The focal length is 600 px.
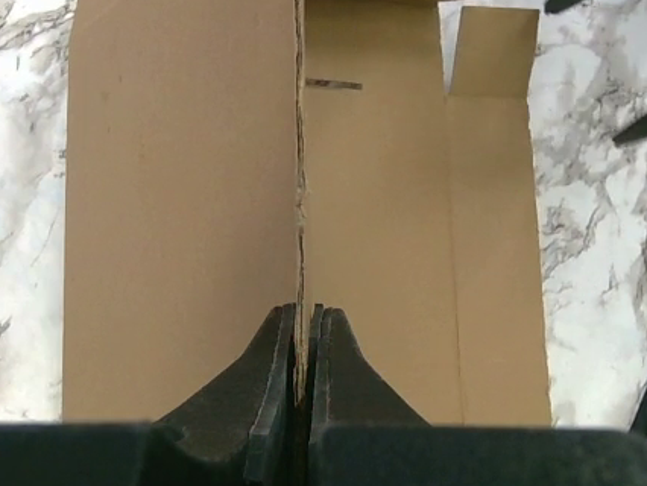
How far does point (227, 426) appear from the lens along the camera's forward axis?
77mm

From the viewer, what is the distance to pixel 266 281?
15.7cm

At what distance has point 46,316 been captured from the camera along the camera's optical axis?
337mm

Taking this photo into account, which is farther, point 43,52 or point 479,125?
point 479,125

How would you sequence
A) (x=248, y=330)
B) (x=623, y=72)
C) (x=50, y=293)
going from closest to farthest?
(x=248, y=330) → (x=50, y=293) → (x=623, y=72)

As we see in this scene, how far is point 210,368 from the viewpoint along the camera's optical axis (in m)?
0.174

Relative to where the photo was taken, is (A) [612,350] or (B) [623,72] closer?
(A) [612,350]

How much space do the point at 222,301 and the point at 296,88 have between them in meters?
0.064

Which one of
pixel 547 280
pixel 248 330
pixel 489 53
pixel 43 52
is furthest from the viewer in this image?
pixel 547 280

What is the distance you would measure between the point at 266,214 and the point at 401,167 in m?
0.245

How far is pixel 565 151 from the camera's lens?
0.463 metres

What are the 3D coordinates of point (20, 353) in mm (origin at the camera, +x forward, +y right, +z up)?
(329, -167, -61)

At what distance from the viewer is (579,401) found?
1.356 ft

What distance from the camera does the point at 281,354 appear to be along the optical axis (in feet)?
0.356

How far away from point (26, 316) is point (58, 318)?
0.65 inches

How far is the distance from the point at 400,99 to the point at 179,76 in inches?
8.75

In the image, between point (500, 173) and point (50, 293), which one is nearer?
point (50, 293)

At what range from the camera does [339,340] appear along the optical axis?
0.382ft

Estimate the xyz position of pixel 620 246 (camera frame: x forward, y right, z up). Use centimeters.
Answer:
(45.6, 23.1, -0.3)

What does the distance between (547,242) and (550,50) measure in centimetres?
16.6

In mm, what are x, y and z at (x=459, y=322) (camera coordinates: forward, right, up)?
(388, 89, -52)

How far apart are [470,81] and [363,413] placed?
36.6 cm

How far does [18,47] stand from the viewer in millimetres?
370
